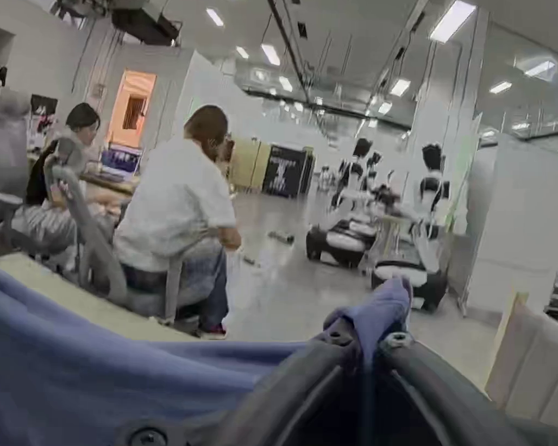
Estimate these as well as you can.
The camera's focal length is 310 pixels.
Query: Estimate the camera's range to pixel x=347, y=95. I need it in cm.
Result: ~782.6 cm
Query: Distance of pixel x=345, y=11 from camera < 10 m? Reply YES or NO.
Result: YES
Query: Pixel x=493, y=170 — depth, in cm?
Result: ~239.7 cm
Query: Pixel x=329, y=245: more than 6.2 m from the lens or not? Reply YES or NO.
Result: NO
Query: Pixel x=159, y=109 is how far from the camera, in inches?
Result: ~258.5 in
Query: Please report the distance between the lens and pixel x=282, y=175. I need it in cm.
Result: ~725.5 cm
